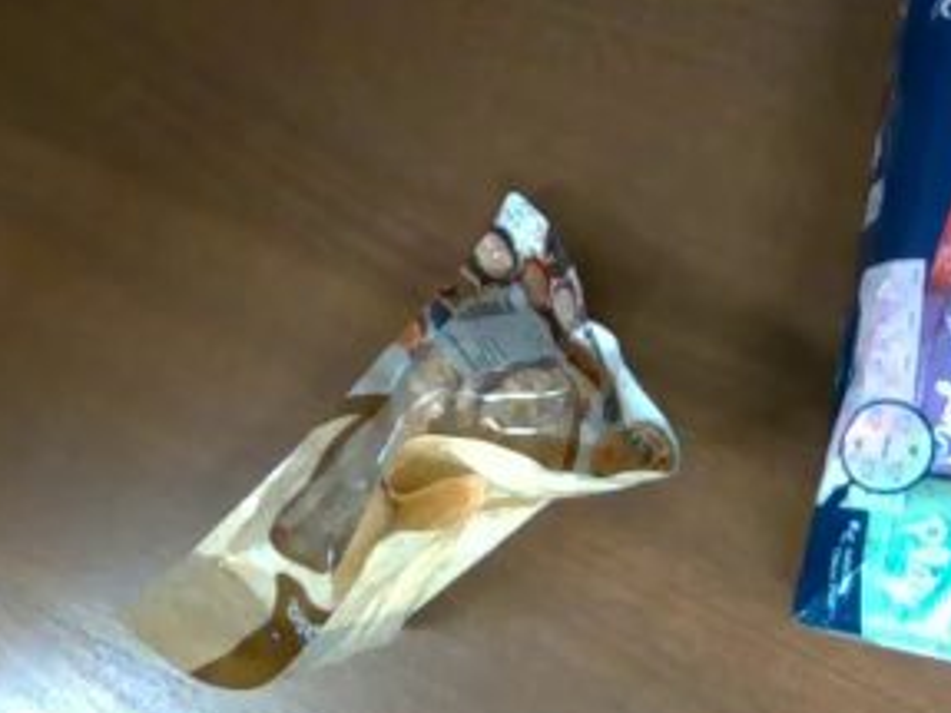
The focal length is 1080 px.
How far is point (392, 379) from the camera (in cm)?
41.6
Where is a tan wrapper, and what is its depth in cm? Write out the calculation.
Location: (498, 422)
Edge pixels: (272, 679), (598, 325)
Size in pixels = √((598 − 272)² + (679 − 325)²) = 481 px
Actual size ≈ 16.7 cm
Depth = focal length × actual size / size in pixels = 1080 × 16.7 / 481 = 37.5 cm
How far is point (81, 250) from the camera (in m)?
0.488
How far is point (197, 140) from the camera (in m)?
0.471
